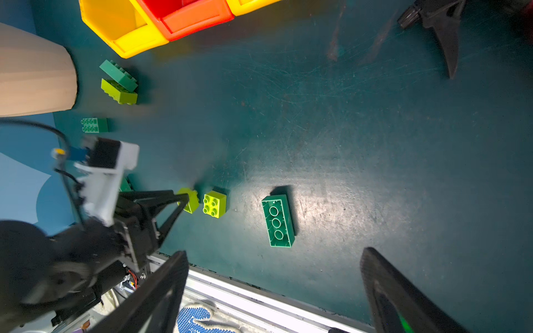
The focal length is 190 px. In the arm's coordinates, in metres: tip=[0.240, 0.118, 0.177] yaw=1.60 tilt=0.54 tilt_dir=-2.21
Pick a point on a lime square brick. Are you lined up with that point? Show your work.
Lime square brick: at (213, 199)
Where the gripper would land: (320, 177)
Offset right in the image ≈ -0.162 m
Offset up in the image ≈ -0.045 m
Image right, in the arm's axes = (cos(yaw), sin(yaw)) = (cos(1.60), sin(1.60)) = (-0.029, 1.000)
Image up, in the arm's axes = (-sin(yaw), cos(yaw)) = (-1.000, -0.029)
Move = offset right × image right + offset up × image up = -0.162 × (-0.029, 1.000) + (-0.045) × (-1.000, -0.029) = (0.050, -0.161) m
New position = tip + move = (0.240, 0.118) + (0.050, -0.161) = (0.290, -0.043) m
Distance to move = √(0.050² + (-0.161)²) = 0.169 m
Lined up (within 0.02 m)? 0.169 ≥ 0.02, so no
